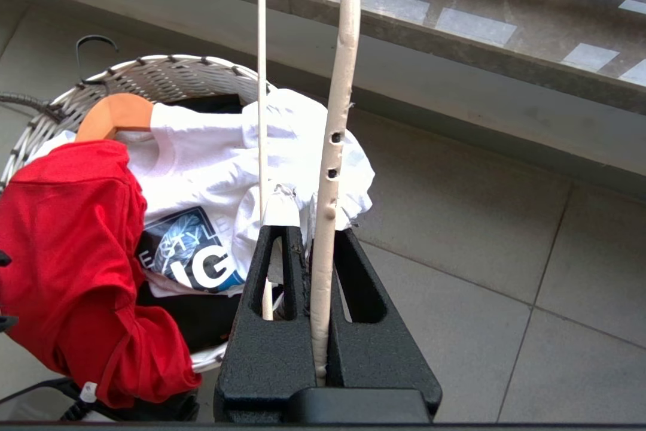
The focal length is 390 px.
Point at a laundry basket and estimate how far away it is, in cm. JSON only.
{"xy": [168, 78], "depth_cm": 45.9}
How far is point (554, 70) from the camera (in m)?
0.439
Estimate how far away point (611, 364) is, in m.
0.614
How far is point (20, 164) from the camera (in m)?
0.459
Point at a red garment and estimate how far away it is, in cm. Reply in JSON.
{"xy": [107, 342], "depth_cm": 34.2}
